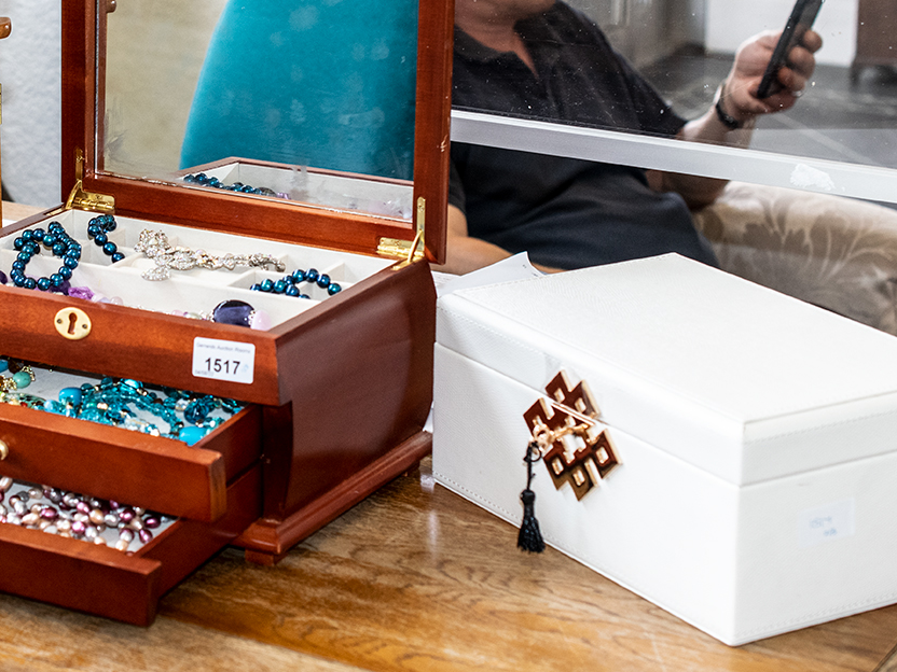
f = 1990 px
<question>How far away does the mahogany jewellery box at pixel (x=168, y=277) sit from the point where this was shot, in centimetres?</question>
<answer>The camera is 133.7 centimetres from the mahogany jewellery box at pixel (x=168, y=277).</answer>
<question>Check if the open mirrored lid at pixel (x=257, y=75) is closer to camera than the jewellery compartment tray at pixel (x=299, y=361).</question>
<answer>no</answer>
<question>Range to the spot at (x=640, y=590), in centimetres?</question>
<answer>It's 121.1 centimetres away.</answer>
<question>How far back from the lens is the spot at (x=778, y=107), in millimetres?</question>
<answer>The depth is 1563 millimetres.</answer>
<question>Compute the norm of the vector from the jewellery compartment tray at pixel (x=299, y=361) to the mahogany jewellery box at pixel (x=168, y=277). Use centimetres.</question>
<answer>Around 16.5 centimetres.</answer>
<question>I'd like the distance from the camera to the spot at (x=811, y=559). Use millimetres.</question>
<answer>The depth is 1166 millimetres.</answer>
